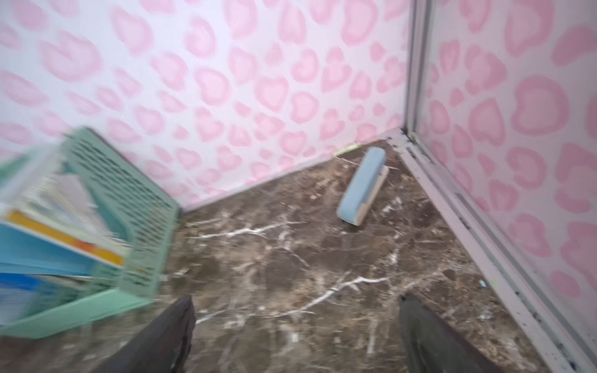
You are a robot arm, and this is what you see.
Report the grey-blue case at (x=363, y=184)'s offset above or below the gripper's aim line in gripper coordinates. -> Down 8.4 cm
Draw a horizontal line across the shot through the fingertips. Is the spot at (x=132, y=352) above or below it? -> Below
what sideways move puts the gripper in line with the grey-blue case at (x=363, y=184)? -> Right 12.4 cm
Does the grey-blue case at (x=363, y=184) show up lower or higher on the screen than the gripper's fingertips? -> Higher
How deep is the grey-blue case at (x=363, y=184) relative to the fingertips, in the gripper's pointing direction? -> 29.2 cm
